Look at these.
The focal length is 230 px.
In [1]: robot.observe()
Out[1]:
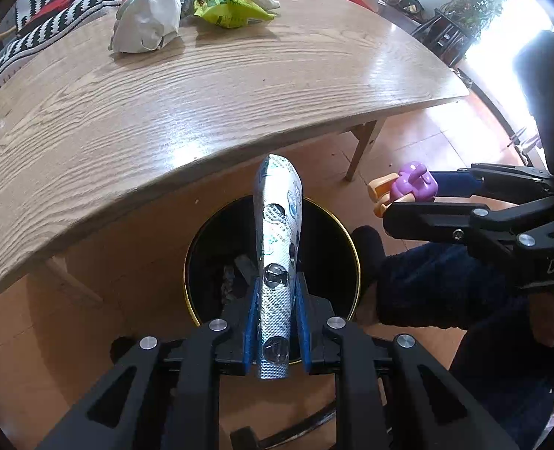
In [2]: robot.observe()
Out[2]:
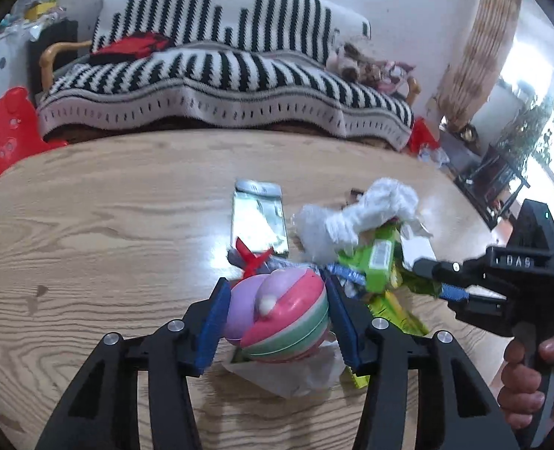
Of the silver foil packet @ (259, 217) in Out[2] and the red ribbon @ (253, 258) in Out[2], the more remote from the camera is the silver foil packet.
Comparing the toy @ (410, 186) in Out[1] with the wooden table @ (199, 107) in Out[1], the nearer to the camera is the toy.
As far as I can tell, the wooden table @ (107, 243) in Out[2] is nineteen centimetres from the camera.
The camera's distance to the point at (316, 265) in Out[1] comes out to forty-two centimetres.
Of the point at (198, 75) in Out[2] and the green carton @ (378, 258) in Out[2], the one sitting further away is the point at (198, 75) in Out[2].
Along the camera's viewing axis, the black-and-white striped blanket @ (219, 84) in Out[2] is sixty centimetres out.
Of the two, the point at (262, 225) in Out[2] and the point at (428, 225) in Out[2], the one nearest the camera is the point at (262, 225) in Out[2].
